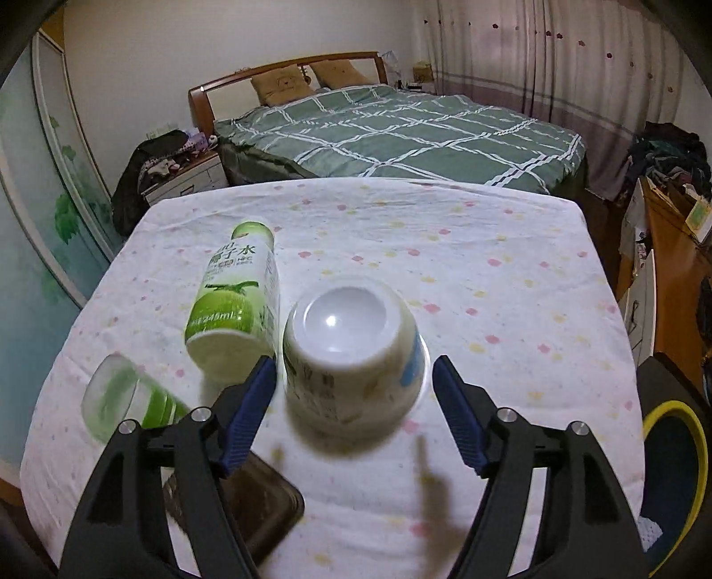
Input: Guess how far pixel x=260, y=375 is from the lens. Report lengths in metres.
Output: 0.098 m.
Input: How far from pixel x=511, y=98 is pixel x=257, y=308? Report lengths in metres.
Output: 3.025 m.
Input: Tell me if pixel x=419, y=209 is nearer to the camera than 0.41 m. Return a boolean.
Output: True
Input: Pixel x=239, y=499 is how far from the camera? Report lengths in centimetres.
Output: 9.3 cm.
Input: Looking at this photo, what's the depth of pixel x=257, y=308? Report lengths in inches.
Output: 5.8 in.
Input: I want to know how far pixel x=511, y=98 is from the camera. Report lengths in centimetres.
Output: 185.1 cm.
